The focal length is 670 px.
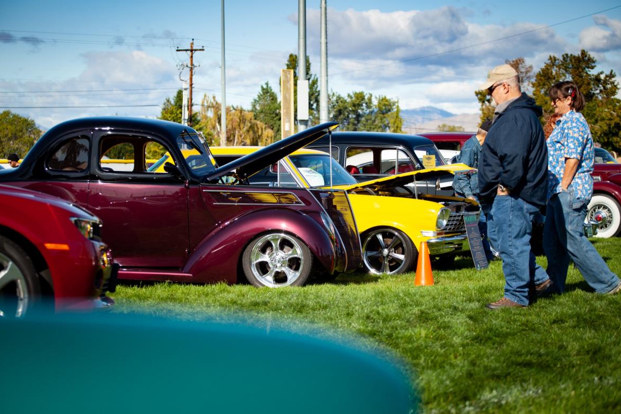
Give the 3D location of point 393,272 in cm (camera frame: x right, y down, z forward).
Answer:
(108, 84, 862)

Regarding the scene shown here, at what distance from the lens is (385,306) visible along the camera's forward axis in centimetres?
570

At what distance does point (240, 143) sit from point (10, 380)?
6340 cm

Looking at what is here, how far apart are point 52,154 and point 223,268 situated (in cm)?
210

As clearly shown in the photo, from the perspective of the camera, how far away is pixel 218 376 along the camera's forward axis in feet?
4.16

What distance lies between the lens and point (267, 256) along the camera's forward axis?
6785 millimetres

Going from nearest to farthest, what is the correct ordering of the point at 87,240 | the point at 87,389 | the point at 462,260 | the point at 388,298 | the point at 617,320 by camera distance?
the point at 87,389 < the point at 87,240 < the point at 617,320 < the point at 388,298 < the point at 462,260

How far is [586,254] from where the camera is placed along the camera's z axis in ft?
19.7

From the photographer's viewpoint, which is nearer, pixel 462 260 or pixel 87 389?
pixel 87 389

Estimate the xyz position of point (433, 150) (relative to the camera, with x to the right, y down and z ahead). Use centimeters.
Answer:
(235, -107, 1268)

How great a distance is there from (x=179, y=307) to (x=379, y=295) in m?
3.28

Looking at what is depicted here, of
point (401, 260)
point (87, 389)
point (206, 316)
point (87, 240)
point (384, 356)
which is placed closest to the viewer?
point (87, 389)

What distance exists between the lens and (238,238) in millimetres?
6608

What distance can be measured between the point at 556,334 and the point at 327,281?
135 inches

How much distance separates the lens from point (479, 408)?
314 cm

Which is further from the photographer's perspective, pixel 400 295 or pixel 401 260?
pixel 401 260

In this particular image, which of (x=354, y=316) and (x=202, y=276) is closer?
(x=354, y=316)

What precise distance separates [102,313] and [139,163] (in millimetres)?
6484

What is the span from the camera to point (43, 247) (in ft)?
11.3

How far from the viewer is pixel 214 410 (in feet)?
3.97

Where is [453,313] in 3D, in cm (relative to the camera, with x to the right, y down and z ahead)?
(117, 87, 547)

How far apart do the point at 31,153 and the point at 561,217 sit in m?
5.17

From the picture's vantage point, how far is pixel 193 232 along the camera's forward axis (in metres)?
6.76
